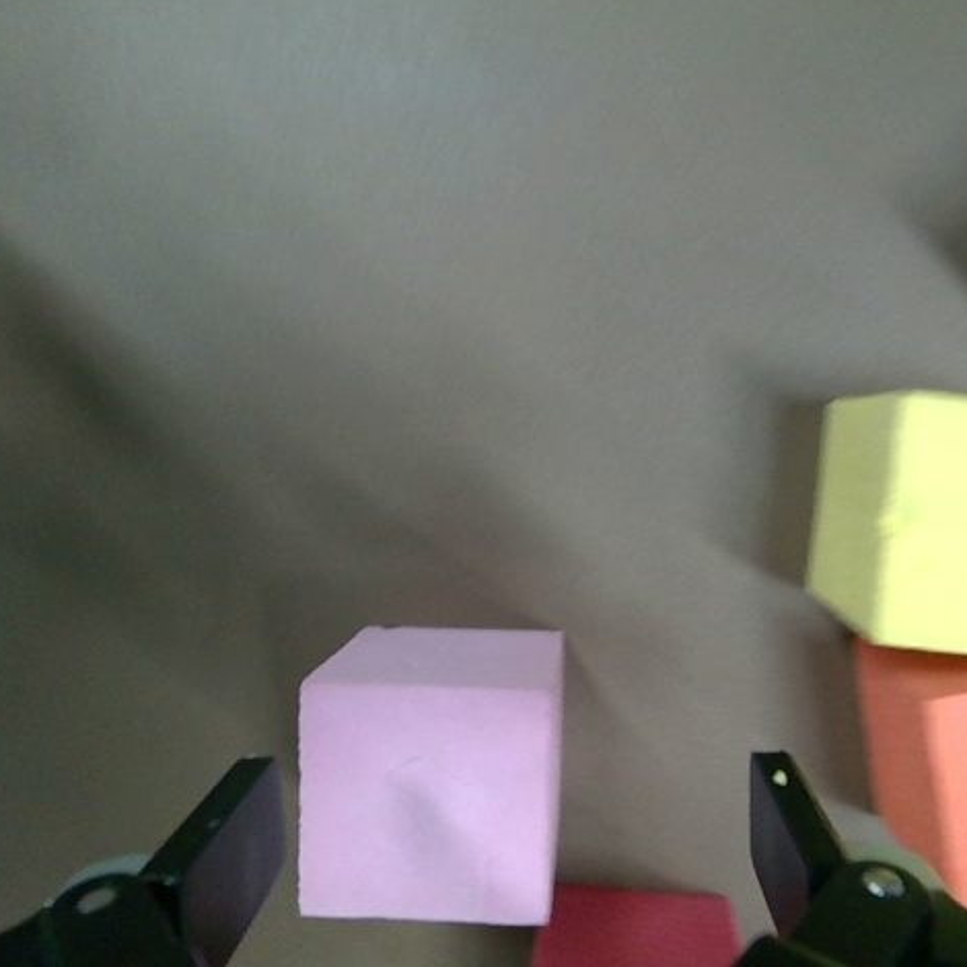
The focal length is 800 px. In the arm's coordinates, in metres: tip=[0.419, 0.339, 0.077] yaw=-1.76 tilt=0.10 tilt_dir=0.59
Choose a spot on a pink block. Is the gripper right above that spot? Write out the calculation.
Pink block: at (433, 772)
Spot straight below the gripper: (530, 727)
Offset right in the picture ≈ -0.022 m
Offset up in the picture ≈ -0.011 m
Picture right, in the arm's axes = (cos(yaw), sin(yaw)) = (cos(-1.76), sin(-1.76)) = (-0.188, -0.982)
Picture up, in the arm's axes = (-sin(yaw), cos(yaw)) = (0.982, -0.188)
Move = offset right * picture right + offset up * picture up = -0.022 * (-0.188, -0.982) + (-0.011) * (0.982, -0.188) = (-0.007, 0.024) m
Target = tip + move = (0.419, 0.339) + (-0.007, 0.024) = (0.412, 0.363) m
Length of the move = sqrt((-0.007)^2 + 0.024^2) = 0.025 m
Lined up (within 0.02 m)? 0.025 >= 0.02, so no
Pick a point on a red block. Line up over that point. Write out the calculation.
Red block: at (636, 930)
Spot straight below the gripper: (530, 727)
Offset right in the picture ≈ 0.025 m
Offset up in the picture ≈ -0.077 m
Picture right, in the arm's axes = (cos(yaw), sin(yaw)) = (cos(-1.76), sin(-1.76)) = (-0.188, -0.982)
Picture up, in the arm's axes = (-sin(yaw), cos(yaw)) = (0.982, -0.188)
Move = offset right * picture right + offset up * picture up = 0.025 * (-0.188, -0.982) + (-0.077) * (0.982, -0.188) = (-0.080, -0.010) m
Target = tip + move = (0.419, 0.339) + (-0.080, -0.010) = (0.339, 0.329) m
Length of the move = sqrt((-0.080)^2 + (-0.010)^2) = 0.081 m
Lined up to begin with (within 0.02 m)? 0.081 >= 0.02, so no
